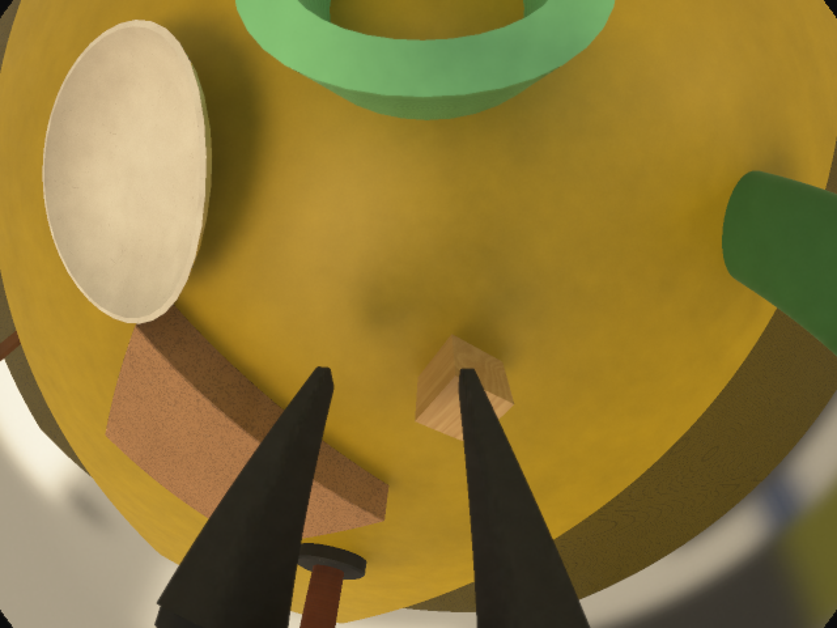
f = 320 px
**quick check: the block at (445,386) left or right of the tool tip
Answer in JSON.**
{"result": "right"}

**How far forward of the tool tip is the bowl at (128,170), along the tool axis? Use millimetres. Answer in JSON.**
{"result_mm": 37}

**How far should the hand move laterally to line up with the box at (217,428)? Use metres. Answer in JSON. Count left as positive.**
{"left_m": 0.104}

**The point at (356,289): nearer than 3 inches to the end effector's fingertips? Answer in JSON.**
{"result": true}

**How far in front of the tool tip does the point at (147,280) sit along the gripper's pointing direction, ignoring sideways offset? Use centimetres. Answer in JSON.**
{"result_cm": 2.3}

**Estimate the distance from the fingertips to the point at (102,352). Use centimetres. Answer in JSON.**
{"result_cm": 26.2}

